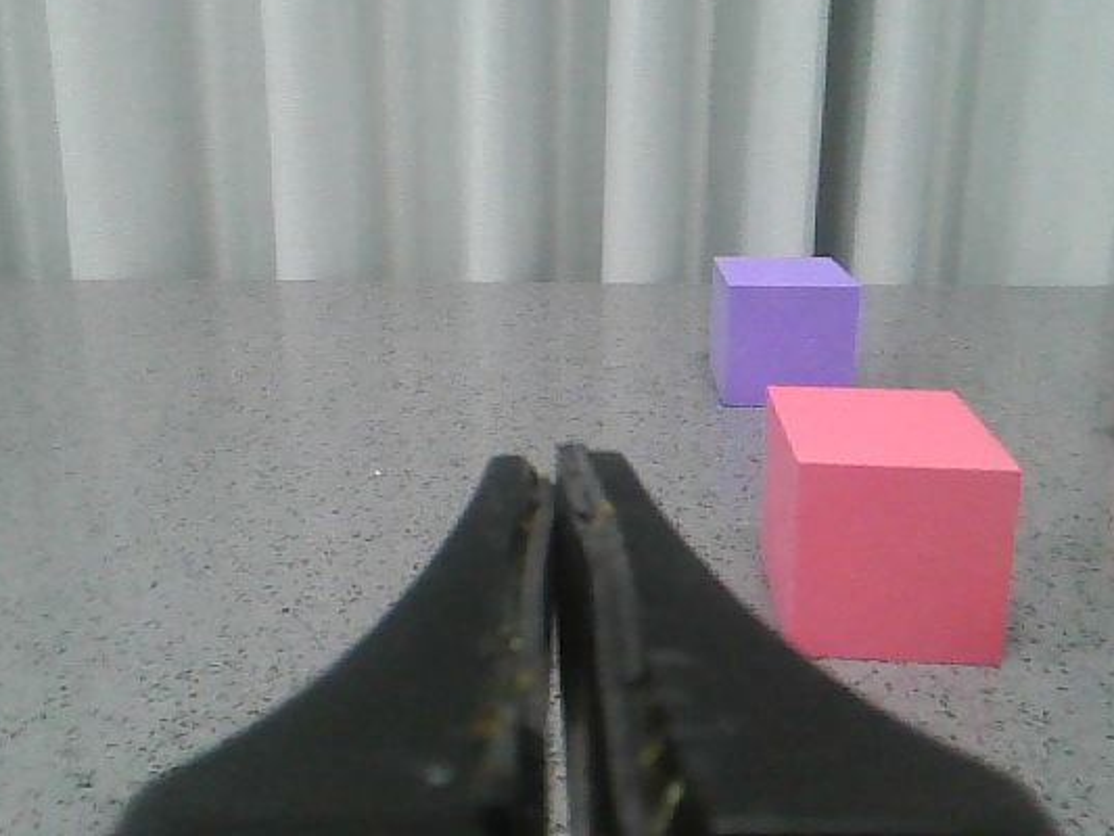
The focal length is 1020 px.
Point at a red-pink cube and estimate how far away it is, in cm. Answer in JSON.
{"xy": [891, 490], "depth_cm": 28.1}
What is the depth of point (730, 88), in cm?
71.4
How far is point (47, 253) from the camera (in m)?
0.756
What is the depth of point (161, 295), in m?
0.689
